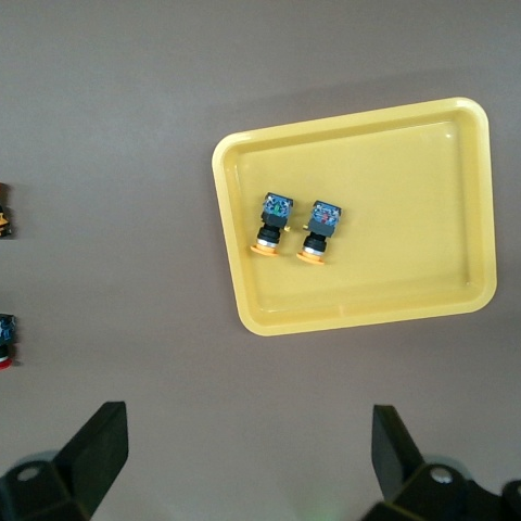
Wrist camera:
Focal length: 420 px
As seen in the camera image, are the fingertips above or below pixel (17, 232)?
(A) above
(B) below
B
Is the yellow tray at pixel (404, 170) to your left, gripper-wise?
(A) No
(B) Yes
A
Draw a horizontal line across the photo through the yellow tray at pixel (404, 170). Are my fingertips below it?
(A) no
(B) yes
B
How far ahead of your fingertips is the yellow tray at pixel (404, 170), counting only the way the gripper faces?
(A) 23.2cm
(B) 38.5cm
B
